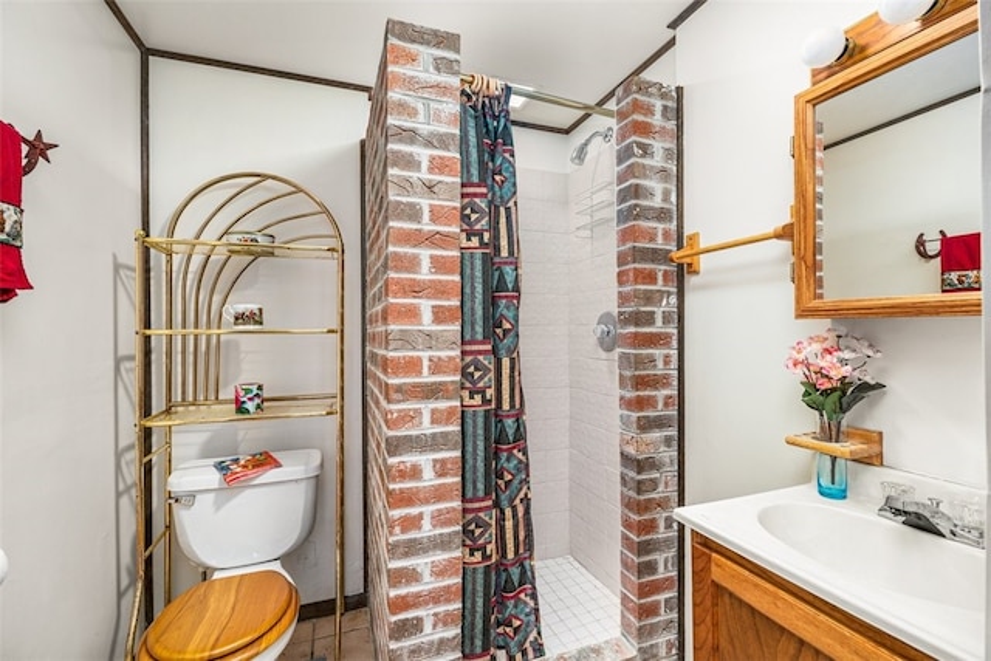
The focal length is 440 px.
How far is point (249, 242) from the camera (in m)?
1.722
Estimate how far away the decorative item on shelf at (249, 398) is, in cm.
169.7
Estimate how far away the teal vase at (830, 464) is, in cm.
114.7
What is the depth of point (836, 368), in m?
1.124
